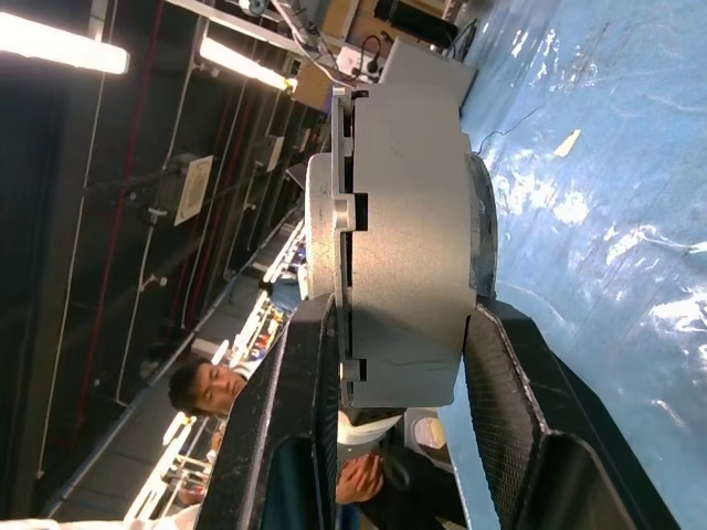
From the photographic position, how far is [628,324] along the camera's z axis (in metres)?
0.217

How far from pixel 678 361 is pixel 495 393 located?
6.19 inches

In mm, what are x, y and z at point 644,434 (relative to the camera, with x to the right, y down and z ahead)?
(127, 71, 187)

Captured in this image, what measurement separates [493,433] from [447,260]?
0.033m

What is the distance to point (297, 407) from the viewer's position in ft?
0.211

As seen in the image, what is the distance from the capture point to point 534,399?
6.4 centimetres

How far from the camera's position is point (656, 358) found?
0.193 meters

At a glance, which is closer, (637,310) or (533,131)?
(637,310)

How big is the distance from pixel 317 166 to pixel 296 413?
0.205ft

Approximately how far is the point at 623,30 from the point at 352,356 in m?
0.364

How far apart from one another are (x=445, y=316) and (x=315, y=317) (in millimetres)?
27

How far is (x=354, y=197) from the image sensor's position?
92mm

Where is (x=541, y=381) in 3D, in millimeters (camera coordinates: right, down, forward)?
(29, 17, 66)

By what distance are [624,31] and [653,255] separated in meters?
0.205

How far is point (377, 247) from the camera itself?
0.090 m

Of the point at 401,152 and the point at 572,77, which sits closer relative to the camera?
the point at 401,152

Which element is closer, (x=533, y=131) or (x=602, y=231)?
(x=602, y=231)

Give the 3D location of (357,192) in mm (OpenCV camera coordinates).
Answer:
(2, -16, 92)

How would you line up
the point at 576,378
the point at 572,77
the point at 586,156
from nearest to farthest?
the point at 576,378, the point at 586,156, the point at 572,77

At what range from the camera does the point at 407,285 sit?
0.294ft

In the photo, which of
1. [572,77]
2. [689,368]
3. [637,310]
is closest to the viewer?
[689,368]

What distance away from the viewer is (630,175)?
10.10 inches

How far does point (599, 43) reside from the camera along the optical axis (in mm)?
352
